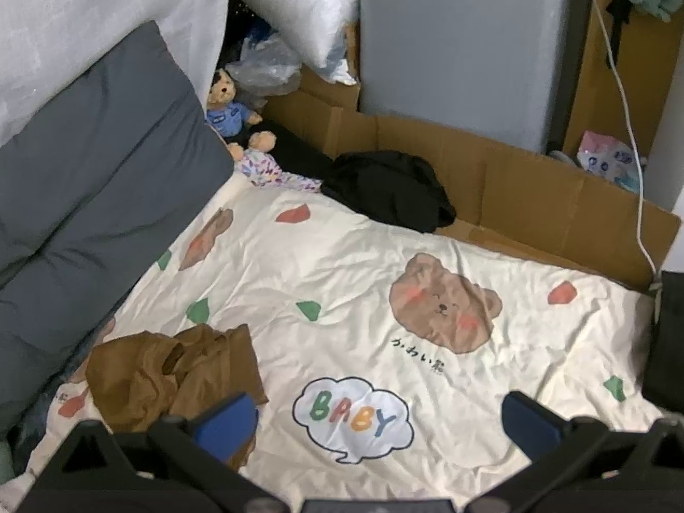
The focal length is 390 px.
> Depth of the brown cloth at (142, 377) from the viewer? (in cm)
48 centimeters.
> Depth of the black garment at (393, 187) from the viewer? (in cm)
83 centimeters.
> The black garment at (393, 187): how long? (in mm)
Around 298 millimeters, longest side.
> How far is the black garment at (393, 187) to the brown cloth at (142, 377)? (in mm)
My estimate is 631 millimeters.
